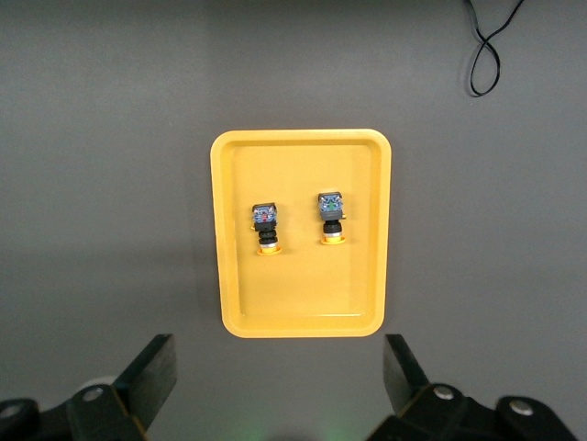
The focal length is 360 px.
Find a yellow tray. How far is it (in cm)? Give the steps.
Location: (313, 289)
Edges: (301, 130), (301, 336)
Span in pixels = 336 - 130 = 206 px
Real span: about 33.1 cm
Distance = focal length * real span / span in pixels = 360 * 33.1 / 206 = 57.8 cm
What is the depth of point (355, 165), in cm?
54.7
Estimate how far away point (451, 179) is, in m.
0.551
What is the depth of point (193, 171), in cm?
55.4
